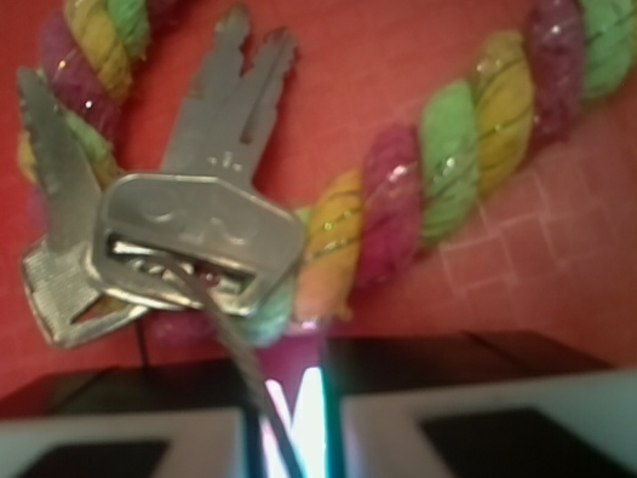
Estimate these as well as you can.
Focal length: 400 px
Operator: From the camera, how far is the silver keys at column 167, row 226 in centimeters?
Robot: 5.7 centimeters
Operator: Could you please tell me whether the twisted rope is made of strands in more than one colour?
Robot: Yes, its strands are green, yellow and pinkish purple.
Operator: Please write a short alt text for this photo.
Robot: Silver metal keys lie with a colourful twisted rope on a red surface, above the blurry edge of a gripper.
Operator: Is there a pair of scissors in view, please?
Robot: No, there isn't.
